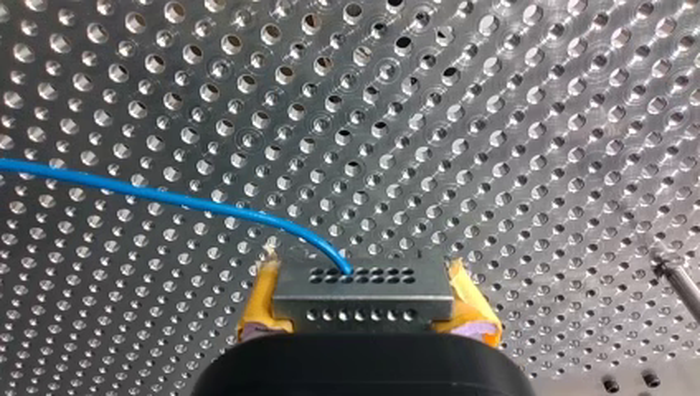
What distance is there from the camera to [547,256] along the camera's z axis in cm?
31.4

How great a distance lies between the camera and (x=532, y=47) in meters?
0.238

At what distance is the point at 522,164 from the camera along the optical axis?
27.5 cm

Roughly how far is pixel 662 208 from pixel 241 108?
0.248 meters

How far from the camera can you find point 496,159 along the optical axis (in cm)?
27.3

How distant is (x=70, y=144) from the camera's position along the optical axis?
0.895 feet

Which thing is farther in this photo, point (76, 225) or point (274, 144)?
point (76, 225)

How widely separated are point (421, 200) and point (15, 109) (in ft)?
0.735

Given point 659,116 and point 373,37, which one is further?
point 659,116

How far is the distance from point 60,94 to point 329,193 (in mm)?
149

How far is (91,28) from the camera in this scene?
0.236 metres

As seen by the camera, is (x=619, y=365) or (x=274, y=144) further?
(x=619, y=365)

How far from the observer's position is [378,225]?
30.1 centimetres

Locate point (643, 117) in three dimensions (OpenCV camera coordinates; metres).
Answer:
(0.150, -0.049, 0.258)

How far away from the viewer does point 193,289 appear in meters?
0.335

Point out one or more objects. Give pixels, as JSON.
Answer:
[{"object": "grey multi-hole connector", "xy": [362, 291]}]

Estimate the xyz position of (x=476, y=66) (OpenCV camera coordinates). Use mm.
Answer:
(61, -71, 244)

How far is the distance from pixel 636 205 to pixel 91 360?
393 mm
